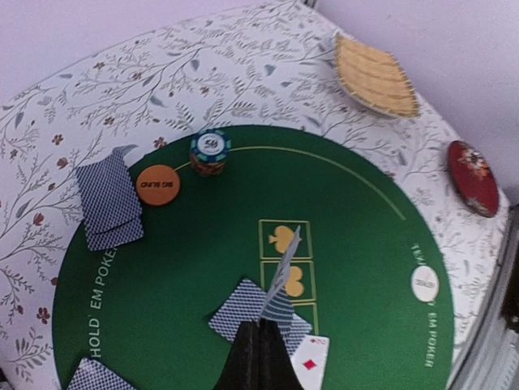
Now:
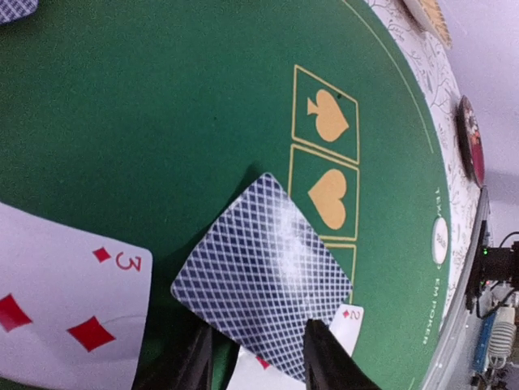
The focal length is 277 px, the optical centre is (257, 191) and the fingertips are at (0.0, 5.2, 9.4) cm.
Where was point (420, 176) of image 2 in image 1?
[385, 244]
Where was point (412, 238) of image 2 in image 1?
[381, 289]
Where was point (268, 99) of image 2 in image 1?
[246, 244]
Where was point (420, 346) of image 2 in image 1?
[422, 368]
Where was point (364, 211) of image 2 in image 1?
[321, 283]
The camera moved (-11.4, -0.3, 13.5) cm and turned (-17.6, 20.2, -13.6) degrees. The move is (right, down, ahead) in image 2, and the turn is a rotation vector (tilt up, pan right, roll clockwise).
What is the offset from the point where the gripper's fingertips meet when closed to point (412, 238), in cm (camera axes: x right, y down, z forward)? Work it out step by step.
Same point in image 1: (381, 289)
Lens distortion: large, but it mostly cancels out here
With the camera's turn undone = (381, 289) rotated by (17.6, -20.2, 13.6) degrees = (259, 208)
Disparity in x = 259 - 412 = -153 px
Pixels from centre = 259 - 257 = 2 px
Depth = (focal length * move right - pixels from centre * move ahead) / disparity = (277 * (-11.4) - 2 * 13.5) / (-153) = (-3157.8 - 27) / (-153) = -3184.8 / (-153) = 20.8 cm
Right of the camera: about 13.2 cm
Down from the camera: about 4.0 cm
From the fingertips = (right, down, depth) - fingertips = (13.2, 4.0, 20.8) - (0.0, 5.2, 9.4) = (13.2, -1.2, 11.4) cm
Is that point where the fingertips would close? no
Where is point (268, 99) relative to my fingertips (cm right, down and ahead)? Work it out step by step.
Same point in image 1: (246, 244)
Lens distortion: small
With the camera's turn undone = (246, 244) rotated by (17.6, -20.2, 13.6) degrees = (140, 142)
Disparity in x = 140 - 268 = -128 px
Pixels from centre = 140 - 257 = -117 px
Depth = (focal length * move right - pixels from centre * move ahead) / disparity = (277 * (-11.4) - (-117) * 13.5) / (-128) = (-3157.8 - (-1579.5)) / (-128) = -1578.3 / (-128) = 12.3 cm
Right of the camera = (x - centre x) * depth / focal length = (268 - 257) * 12.3 / 277 = 0.5 cm
Down from the camera = (y - centre y) * depth / focal length = (99 - 191) * 12.3 / 277 = -4.1 cm
From the fingertips = (right, down, depth) - fingertips = (0.5, -4.1, 12.3) - (0.0, 5.2, 9.4) = (0.5, -9.3, 2.9) cm
Is that point where the fingertips would close? no
